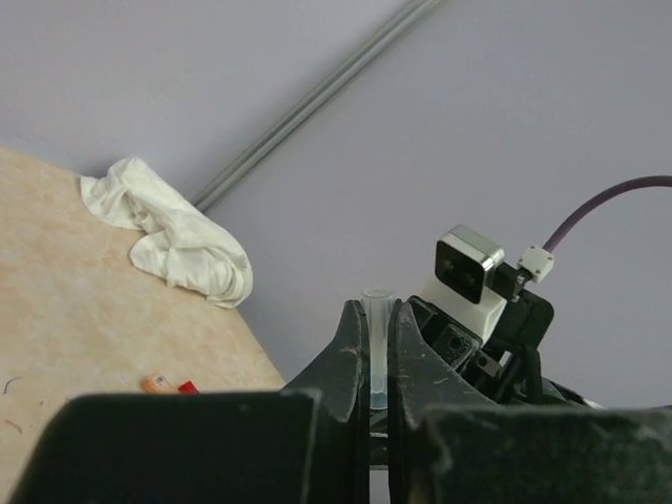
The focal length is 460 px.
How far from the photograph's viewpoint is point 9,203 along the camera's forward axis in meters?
0.540

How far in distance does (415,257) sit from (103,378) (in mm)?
501

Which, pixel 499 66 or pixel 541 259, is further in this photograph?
pixel 499 66

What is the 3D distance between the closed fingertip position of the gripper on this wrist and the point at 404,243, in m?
0.660

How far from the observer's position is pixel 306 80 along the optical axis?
0.872m

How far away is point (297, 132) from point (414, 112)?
23.7cm

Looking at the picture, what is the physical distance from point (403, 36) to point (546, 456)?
0.955 metres

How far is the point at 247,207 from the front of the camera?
0.929 meters

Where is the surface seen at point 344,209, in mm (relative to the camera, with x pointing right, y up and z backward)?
(19, 80, -854)

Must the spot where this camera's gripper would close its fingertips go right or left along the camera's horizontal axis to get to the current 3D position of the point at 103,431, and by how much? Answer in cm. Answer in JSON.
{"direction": "left", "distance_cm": 3.2}

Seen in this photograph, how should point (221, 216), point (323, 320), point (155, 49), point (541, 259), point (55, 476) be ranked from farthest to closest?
1. point (221, 216)
2. point (323, 320)
3. point (155, 49)
4. point (541, 259)
5. point (55, 476)

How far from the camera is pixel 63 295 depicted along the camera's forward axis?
1.649ft

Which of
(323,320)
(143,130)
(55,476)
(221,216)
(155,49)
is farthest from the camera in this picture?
(221,216)

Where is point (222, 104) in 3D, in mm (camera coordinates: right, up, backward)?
(-193, 254, -802)

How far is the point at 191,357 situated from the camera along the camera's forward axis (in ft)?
1.974

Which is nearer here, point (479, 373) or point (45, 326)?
point (479, 373)

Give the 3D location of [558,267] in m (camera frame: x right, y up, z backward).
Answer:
(0.356, -0.024, -0.692)

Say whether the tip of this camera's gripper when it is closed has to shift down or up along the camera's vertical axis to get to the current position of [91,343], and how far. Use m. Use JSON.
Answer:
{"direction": "down", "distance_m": 0.074}

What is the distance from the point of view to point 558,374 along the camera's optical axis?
0.664 metres

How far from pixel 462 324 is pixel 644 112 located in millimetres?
621

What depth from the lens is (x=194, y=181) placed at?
0.914 metres

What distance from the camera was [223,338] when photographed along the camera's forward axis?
693mm

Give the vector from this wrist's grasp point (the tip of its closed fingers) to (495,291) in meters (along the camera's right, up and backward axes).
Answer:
(0.094, -0.008, -0.153)

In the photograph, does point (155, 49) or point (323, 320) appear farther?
point (323, 320)

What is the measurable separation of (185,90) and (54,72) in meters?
0.181

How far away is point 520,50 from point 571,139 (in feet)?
0.632

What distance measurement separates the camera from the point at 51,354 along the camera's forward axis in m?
0.436
